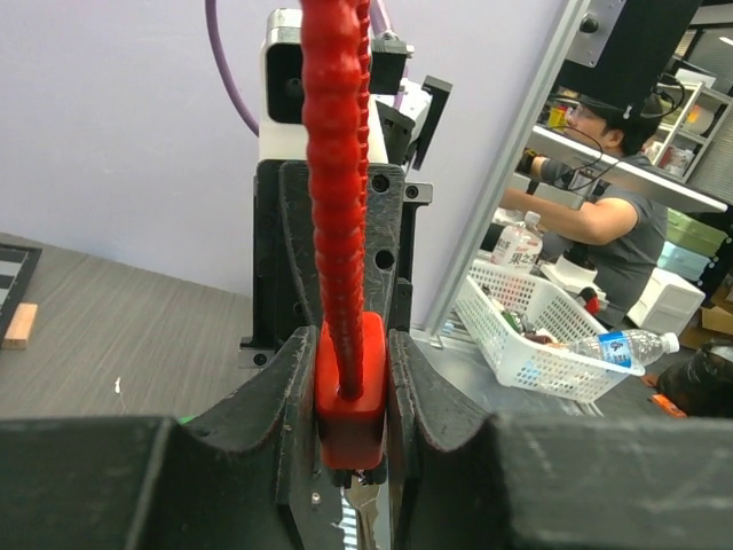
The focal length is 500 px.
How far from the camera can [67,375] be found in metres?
0.535

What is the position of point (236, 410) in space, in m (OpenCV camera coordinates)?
(-0.022, 0.023, 0.084)

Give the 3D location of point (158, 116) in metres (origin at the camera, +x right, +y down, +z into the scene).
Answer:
(-0.314, -0.239, 0.739)

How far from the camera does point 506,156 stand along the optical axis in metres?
0.789

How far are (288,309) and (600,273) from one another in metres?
1.455

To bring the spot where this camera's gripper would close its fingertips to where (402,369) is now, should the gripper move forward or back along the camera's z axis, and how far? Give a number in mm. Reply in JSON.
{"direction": "back", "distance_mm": 42}

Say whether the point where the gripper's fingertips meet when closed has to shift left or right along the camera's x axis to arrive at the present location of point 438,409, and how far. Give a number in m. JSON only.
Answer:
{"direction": "right", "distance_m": 0.018}

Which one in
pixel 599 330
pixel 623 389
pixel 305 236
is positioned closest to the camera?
pixel 305 236

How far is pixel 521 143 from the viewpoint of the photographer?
78.5cm

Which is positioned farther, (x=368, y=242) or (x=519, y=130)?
(x=519, y=130)

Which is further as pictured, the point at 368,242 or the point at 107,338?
the point at 107,338

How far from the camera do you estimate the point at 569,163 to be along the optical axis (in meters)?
0.942

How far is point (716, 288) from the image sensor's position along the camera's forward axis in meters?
4.157

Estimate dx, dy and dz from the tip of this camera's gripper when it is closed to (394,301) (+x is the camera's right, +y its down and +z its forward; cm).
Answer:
(1.8, -0.7, 7.0)

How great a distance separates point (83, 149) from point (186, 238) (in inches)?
7.93

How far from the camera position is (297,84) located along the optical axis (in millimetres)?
199

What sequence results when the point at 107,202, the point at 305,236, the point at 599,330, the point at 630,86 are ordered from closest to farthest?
1. the point at 305,236
2. the point at 107,202
3. the point at 630,86
4. the point at 599,330

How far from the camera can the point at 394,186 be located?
0.202m

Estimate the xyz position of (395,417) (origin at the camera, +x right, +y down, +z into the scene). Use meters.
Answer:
(0.006, 0.030, 0.103)

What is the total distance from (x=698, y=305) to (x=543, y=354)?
377.8 cm

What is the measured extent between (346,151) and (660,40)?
0.948 meters

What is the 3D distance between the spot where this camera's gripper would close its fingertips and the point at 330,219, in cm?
8.1

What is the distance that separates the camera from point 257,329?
23.1 cm

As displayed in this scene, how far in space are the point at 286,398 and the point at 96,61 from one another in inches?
31.02

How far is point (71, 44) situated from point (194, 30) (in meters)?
0.175

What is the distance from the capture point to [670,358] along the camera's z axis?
12.102 feet

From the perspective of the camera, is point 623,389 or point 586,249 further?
point 623,389
